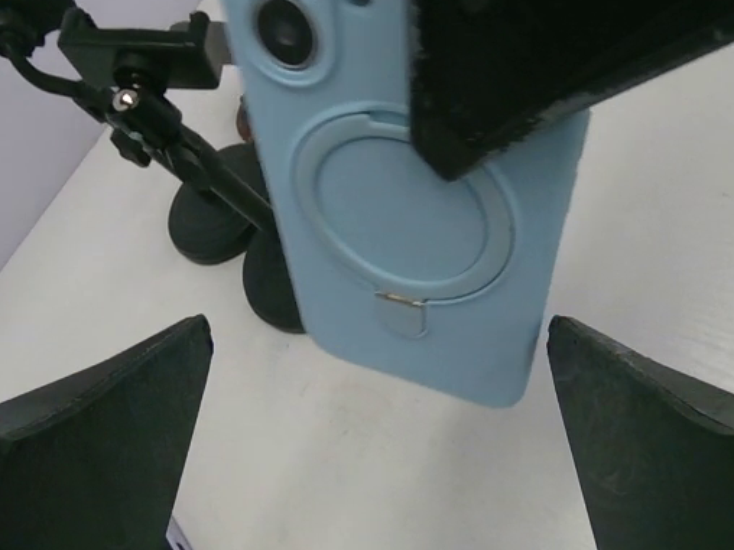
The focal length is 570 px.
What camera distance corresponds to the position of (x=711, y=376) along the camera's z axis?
0.264m

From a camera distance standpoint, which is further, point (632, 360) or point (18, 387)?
point (18, 387)

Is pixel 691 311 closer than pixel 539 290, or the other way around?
pixel 539 290

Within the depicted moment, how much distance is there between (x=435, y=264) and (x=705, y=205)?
0.754 ft

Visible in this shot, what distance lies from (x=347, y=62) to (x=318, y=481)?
10.97 inches

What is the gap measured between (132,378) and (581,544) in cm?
23.5

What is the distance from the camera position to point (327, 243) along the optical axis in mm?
154

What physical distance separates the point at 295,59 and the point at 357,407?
0.855 feet

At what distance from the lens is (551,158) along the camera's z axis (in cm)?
10.9

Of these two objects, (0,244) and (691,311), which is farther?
(0,244)

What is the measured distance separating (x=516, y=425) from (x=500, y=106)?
236mm

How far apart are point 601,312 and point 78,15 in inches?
12.11

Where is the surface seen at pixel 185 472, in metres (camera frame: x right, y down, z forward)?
(-0.121, 0.133, 0.385)

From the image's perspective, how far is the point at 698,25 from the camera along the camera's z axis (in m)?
0.068

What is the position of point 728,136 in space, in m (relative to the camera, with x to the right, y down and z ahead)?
(0.203, -0.078, 0.307)

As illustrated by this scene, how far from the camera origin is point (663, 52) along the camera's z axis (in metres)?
0.072

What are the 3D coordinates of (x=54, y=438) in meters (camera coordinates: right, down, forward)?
(-0.045, 0.023, 0.082)

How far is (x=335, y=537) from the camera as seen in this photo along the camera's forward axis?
0.316m

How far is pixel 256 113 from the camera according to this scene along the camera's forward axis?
0.132 meters

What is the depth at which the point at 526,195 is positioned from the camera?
0.117 m

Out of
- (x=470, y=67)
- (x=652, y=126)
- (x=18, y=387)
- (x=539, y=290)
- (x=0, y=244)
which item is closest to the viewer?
(x=470, y=67)

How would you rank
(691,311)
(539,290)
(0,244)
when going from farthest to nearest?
(0,244), (691,311), (539,290)

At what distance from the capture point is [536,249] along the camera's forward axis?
127 mm
